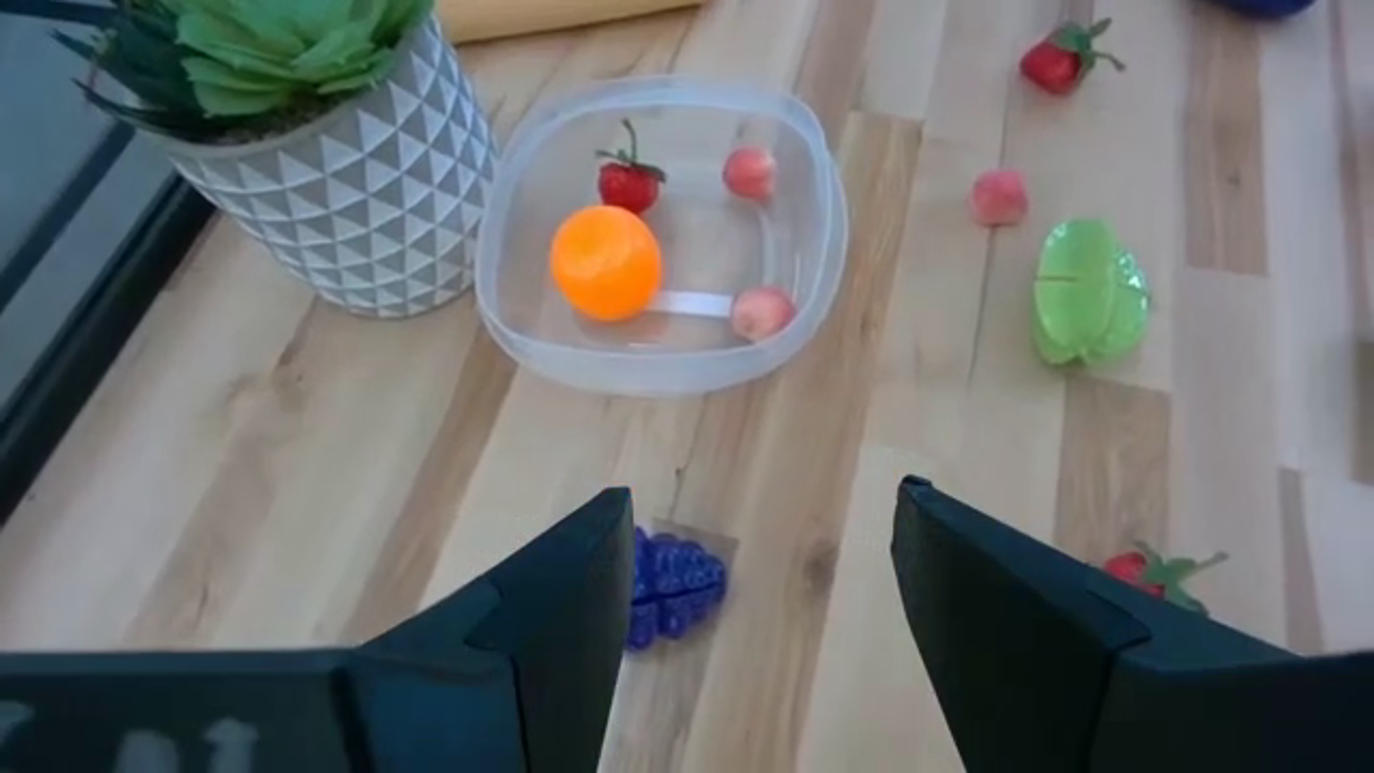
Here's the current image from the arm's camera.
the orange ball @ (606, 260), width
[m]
about 0.052 m
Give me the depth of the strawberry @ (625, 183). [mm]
about 357 mm
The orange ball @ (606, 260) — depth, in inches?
about 12.6 in
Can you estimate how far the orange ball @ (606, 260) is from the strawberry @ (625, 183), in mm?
about 59 mm
